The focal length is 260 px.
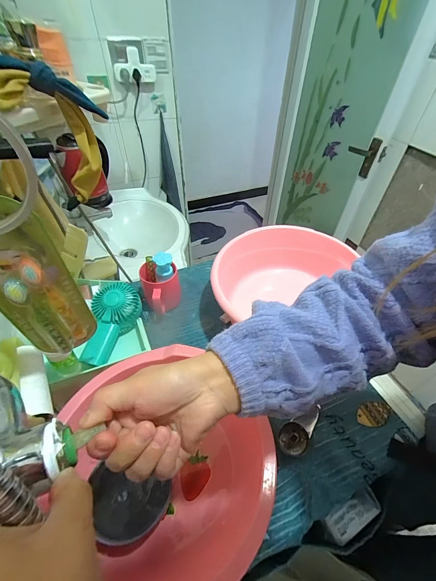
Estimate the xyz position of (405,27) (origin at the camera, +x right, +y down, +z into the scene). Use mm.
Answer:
(620, -864, 850)

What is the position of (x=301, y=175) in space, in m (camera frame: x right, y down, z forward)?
(0.445, -0.603, 1.369)

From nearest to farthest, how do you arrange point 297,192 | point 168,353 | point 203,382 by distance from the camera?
point 203,382 < point 168,353 < point 297,192

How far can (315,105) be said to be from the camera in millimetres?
1180

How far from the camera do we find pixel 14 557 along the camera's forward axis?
0.371 ft

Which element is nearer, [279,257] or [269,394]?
[269,394]

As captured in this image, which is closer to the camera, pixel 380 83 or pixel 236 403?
pixel 236 403

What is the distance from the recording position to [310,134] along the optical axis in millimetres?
1333

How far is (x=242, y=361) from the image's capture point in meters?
0.22

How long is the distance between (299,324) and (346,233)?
1.23 m

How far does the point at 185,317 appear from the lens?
0.62 m

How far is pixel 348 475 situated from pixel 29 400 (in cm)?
45.8

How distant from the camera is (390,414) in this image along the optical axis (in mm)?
457

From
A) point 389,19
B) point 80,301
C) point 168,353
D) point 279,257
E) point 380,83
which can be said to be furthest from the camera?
point 380,83

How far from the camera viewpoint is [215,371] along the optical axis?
22.0 centimetres

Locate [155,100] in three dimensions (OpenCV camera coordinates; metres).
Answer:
(-0.248, -0.752, 1.071)

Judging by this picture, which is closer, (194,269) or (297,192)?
(194,269)

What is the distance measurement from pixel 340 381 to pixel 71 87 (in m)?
0.43

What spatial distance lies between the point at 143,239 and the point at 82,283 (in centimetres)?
49.6

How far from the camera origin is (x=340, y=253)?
0.63 metres

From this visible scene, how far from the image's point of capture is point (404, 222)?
1113 mm

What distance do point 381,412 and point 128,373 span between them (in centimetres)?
44.8

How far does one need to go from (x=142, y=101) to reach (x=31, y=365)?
43.11 inches
